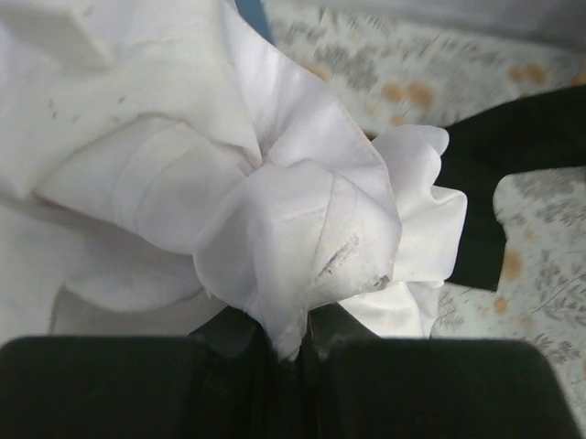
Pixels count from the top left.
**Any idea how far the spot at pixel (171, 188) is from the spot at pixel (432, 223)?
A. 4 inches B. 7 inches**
A

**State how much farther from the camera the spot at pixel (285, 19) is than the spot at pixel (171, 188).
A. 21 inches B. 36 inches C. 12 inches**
C

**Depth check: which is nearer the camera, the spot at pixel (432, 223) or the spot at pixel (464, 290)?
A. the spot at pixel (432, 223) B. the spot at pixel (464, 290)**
A

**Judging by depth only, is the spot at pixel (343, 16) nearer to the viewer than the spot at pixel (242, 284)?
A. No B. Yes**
A

